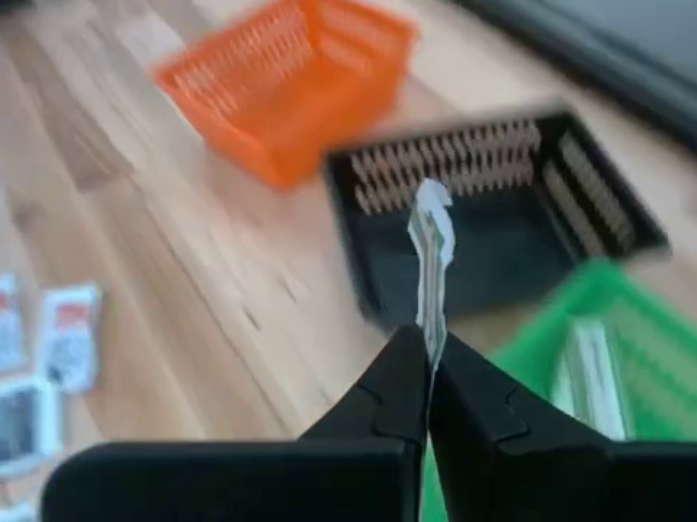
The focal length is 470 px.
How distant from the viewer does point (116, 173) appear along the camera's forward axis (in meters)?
0.348

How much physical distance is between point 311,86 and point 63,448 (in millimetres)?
294

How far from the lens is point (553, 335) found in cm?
21.0

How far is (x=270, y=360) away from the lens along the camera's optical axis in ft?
0.849

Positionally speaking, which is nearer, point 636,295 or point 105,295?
point 636,295

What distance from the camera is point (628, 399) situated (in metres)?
0.229

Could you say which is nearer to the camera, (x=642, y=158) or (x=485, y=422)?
(x=485, y=422)

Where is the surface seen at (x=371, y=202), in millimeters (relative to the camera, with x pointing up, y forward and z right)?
(37, 298, 15)

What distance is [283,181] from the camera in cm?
31.2

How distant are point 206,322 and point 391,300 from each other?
10.6 cm

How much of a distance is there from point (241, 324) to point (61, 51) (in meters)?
0.341

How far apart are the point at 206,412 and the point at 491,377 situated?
0.669 ft

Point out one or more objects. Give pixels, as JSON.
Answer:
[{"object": "strip packet", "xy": [430, 322]}]

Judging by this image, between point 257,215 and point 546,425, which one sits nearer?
point 546,425

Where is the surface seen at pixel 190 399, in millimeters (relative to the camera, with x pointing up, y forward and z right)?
(-72, 251, -82)

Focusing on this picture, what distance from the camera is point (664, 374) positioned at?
0.689ft

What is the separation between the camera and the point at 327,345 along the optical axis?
26.1 centimetres

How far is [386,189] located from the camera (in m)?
0.294
